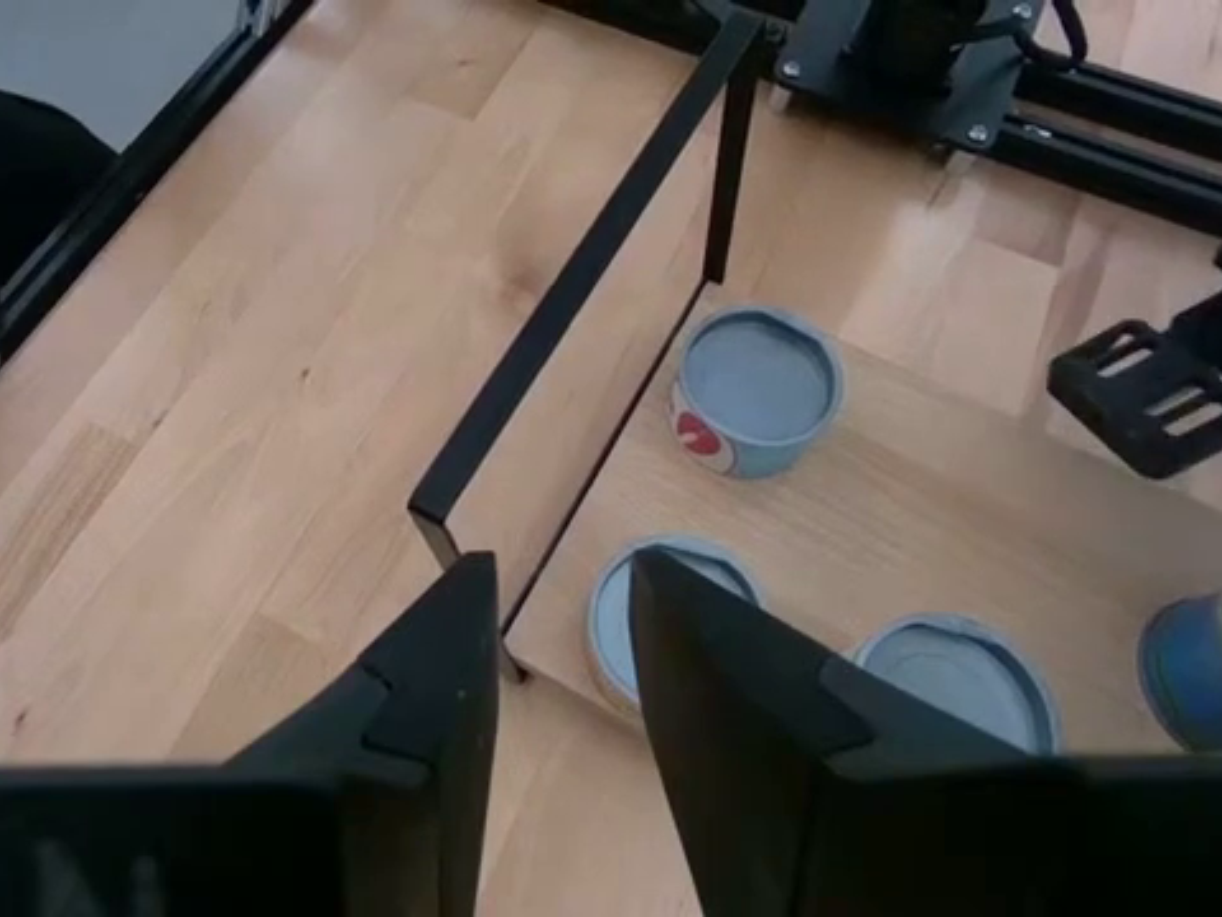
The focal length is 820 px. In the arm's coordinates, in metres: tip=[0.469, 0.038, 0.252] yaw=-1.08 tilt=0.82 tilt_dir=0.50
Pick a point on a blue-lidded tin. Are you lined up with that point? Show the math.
Blue-lidded tin: pixel (759, 370)
Going straight down, the gripper lands at: (526, 778)
Error right in the picture ≈ 0.096 m
Error up in the picture ≈ 0.150 m
Picture right, in the arm's axes = (cos(yaw), sin(yaw)) = (cos(-1.08), sin(-1.08)) = (0.471, -0.882)
Picture up, in the arm's axes = (-sin(yaw), cos(yaw)) = (0.882, 0.471)
Move = error right × picture right + error up × picture up = 0.096 × (0.471, -0.882) + 0.150 × (0.882, 0.471) = (0.178, -0.014) m
New position = tip + move = (0.469, 0.038) + (0.178, -0.014) = (0.647, 0.024) m
Length of the move = √(0.178² + (-0.014)²) = 0.179 m
Lined up (within 0.02 m)? 0.179 ≥ 0.02, so no
